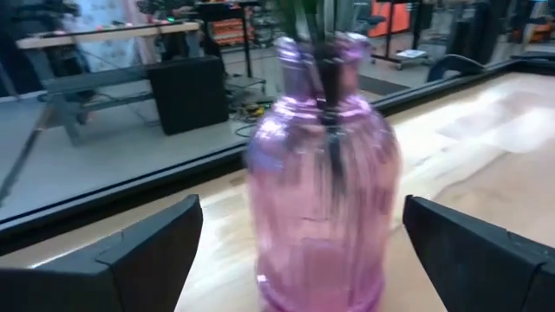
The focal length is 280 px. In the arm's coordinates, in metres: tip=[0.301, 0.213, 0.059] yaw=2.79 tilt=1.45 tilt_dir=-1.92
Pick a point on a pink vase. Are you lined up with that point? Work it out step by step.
Pink vase: at (321, 174)
Where the gripper would land if it went straight down: (306, 207)
Error right in the picture: about 0.004 m
Error up in the picture: about -0.008 m, ignoring height (the point only appears above the landing spot because of the viewpoint)
Picture right, in the arm's axes = (cos(yaw), sin(yaw)) = (cos(2.79), sin(2.79)) = (-0.939, 0.344)
Picture up, in the arm's axes = (-sin(yaw), cos(yaw)) = (-0.344, -0.939)
Move = error right * picture right + error up * picture up = 0.004 * (-0.939, 0.344) + (-0.008) * (-0.344, -0.939) = (-0.001, 0.009) m
New position = tip + move = (0.301, 0.213) + (-0.001, 0.009) = (0.300, 0.222) m
Length of the move = sqrt((-0.001)^2 + 0.009^2) = 0.009 m
Lined up (within 0.02 m)? 0.009 < 0.02, so yes
